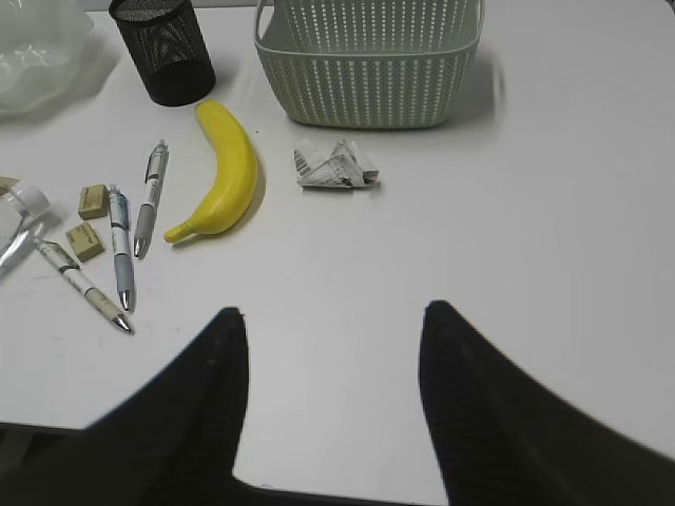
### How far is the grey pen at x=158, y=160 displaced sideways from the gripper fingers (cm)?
I need to move sideways to line up with the grey pen at x=158, y=160, and the move is 16.5cm to the left.

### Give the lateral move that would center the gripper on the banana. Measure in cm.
The lateral move that lines the hand up with the banana is 8.4cm to the left.

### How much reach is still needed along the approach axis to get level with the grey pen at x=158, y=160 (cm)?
Moving straight along its axis, the tool tip reaches the level of the grey pen at x=158, y=160 after 39.8cm.

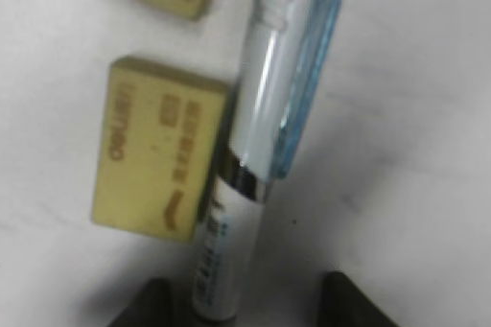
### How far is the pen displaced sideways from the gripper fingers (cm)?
I need to move sideways to line up with the pen, and the move is 0.7cm to the right.

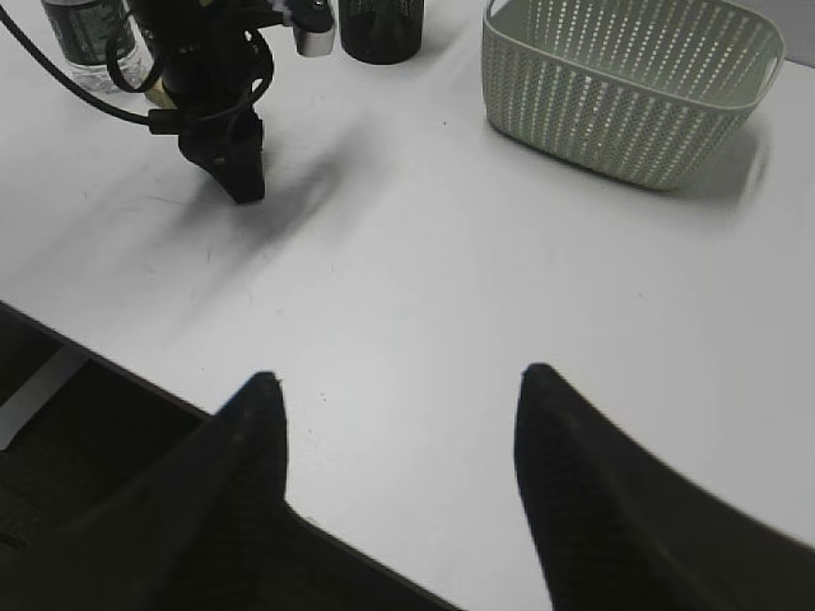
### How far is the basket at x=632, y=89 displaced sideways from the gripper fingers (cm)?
I need to move sideways to line up with the basket, and the move is 15.8cm to the right.

